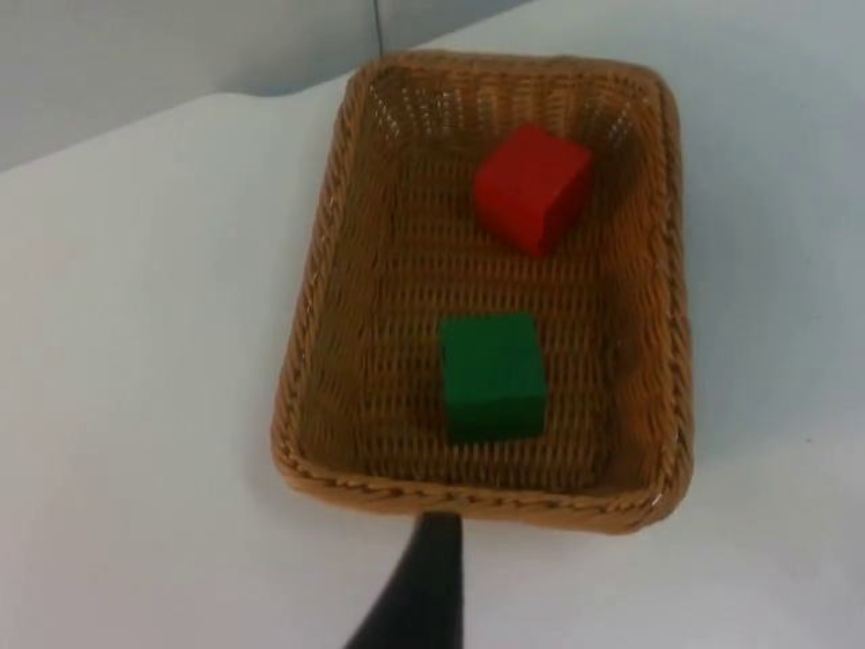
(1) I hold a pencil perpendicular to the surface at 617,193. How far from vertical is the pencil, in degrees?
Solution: 67
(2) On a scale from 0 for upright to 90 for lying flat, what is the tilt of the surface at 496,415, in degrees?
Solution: 3
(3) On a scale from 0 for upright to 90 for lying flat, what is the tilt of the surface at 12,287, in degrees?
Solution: 90
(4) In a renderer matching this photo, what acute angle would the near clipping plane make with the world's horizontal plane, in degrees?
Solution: 31
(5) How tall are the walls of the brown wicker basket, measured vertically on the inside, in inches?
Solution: 2.2
